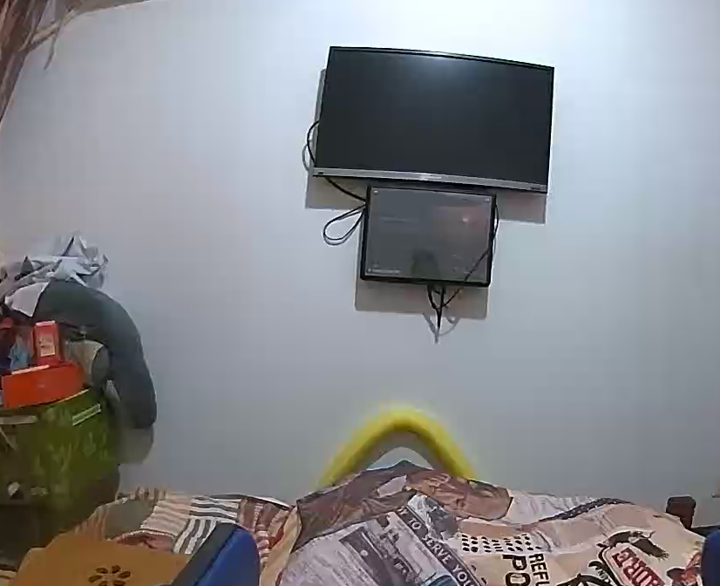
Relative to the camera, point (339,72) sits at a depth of 163.9cm.
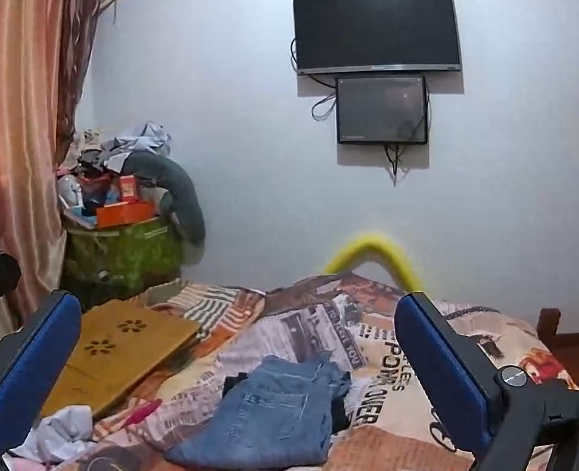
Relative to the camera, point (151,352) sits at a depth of 84.9cm.
